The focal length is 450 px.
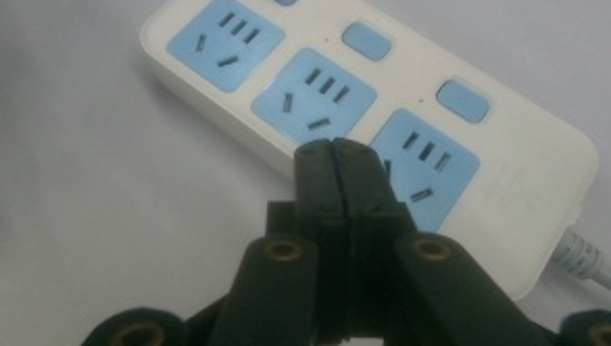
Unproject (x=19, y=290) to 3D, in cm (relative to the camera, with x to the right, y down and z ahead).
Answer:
(-10.6, 4.4, 16.6)

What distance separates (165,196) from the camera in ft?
0.59

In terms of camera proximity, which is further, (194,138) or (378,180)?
(194,138)

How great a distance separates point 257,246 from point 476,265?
34 mm

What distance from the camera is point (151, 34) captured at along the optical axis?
171mm

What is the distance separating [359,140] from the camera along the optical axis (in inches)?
6.19

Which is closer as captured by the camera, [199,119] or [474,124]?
[474,124]

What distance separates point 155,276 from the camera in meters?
0.17

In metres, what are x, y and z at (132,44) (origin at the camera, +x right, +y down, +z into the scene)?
(-0.079, -0.059, 0.202)

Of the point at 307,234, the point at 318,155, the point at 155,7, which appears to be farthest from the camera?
the point at 155,7

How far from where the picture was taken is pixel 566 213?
0.496 feet

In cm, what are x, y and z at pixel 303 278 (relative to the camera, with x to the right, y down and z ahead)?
(0.0, 1.5, 6.7)

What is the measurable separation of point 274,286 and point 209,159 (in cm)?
12.7

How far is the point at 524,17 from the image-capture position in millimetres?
213

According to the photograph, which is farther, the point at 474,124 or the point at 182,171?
the point at 182,171

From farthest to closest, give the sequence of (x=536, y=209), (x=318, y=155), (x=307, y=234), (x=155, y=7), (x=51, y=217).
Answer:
(x=155, y=7) → (x=51, y=217) → (x=536, y=209) → (x=318, y=155) → (x=307, y=234)

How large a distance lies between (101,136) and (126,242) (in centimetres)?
4.7

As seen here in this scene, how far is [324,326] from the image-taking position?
8.3 cm

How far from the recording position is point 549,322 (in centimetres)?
16.8

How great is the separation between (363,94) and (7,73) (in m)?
0.16

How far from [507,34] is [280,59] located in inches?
4.48

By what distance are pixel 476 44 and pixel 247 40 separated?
10.8cm

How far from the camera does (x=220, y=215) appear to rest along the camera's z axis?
178mm
